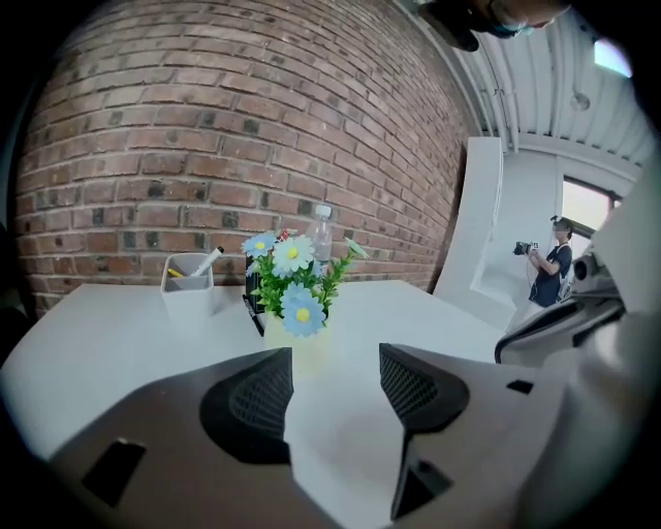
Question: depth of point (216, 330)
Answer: About 22.1 cm from the camera.

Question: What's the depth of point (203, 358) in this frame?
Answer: Estimated at 16.6 cm.

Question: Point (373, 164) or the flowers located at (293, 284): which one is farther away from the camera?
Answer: Point (373, 164) is the more distant one.

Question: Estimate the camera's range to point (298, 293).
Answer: It's about 13.9 cm away.

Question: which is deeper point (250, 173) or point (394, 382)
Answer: Point (250, 173) is farther.

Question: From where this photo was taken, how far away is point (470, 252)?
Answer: Somewhere near 87.7 cm.

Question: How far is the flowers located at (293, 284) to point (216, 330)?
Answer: About 20.2 cm, straight-line.

